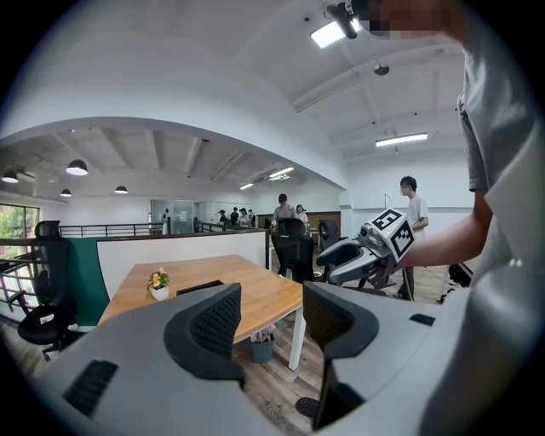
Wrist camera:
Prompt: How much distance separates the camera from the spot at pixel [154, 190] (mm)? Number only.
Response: 4253

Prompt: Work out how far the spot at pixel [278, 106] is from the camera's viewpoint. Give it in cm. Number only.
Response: 194.0

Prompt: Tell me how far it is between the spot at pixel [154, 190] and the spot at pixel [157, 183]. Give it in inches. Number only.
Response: 12.8

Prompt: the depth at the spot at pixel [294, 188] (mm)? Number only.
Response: 5251

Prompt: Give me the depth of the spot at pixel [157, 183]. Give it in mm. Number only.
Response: 4321

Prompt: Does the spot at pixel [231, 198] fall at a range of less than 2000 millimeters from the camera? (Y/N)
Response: N

